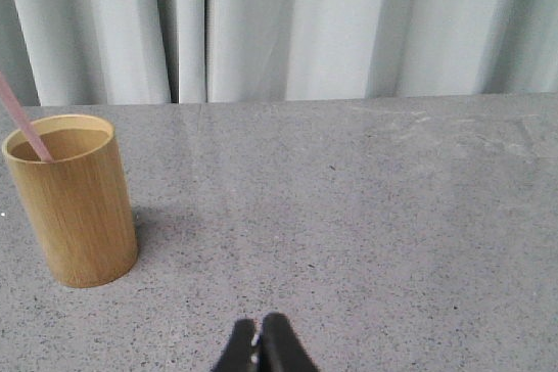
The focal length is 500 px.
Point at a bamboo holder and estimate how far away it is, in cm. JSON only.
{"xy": [75, 195], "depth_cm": 38.2}
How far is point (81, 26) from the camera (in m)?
0.70
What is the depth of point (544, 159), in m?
0.60
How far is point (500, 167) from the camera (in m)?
0.59
